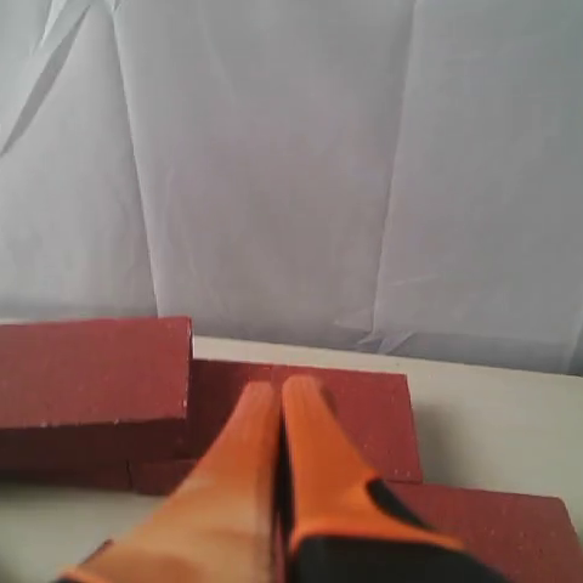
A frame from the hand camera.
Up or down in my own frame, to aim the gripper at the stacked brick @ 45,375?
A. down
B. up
A.

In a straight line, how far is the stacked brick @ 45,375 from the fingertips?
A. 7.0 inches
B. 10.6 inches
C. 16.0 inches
C.

